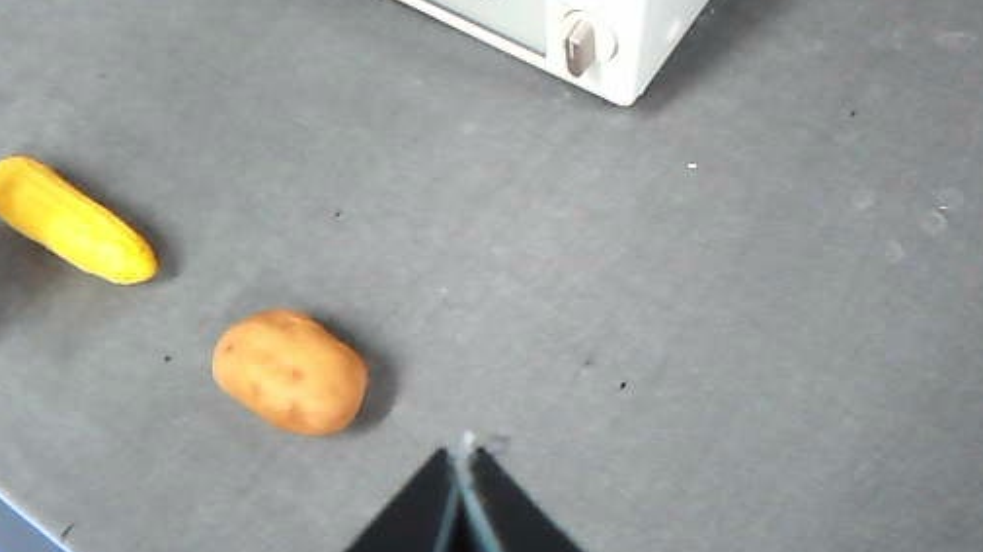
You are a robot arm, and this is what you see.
Q: If you crop this photo from the top edge downward, is the tan potato @ (x=277, y=359) the last of the two to be cut away, compared with the yellow vegetable @ (x=30, y=196)?
A: yes
Q: If a laser pointer's dot moved from the tan potato @ (x=277, y=359) to the yellow vegetable @ (x=30, y=196) on a screen displaying this picture, would it travel left or right?
A: left
Q: Which way, leftward or rightward in the camera's view, must the tan potato @ (x=277, y=359) be slid to knock into the yellow vegetable @ (x=30, y=196)?
A: leftward
